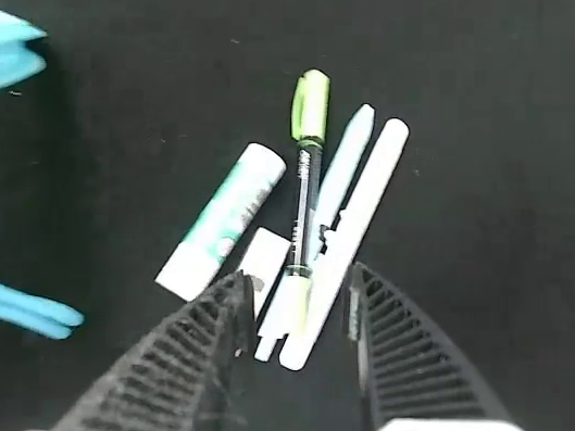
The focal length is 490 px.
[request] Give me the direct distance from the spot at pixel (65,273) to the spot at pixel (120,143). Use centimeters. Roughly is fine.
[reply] Approximately 7 cm
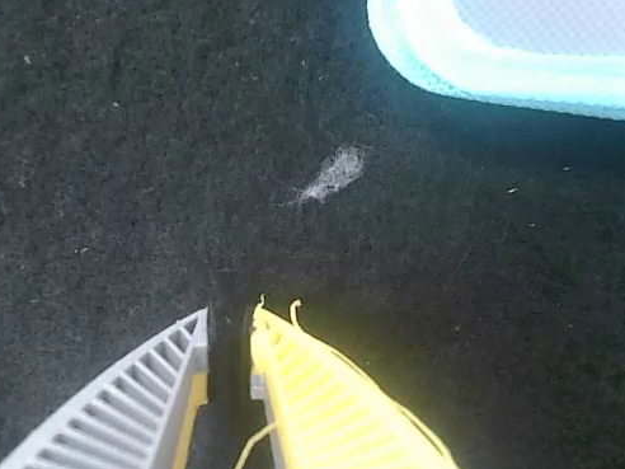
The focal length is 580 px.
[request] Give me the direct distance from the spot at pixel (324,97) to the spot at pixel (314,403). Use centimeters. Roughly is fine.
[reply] Approximately 7 cm
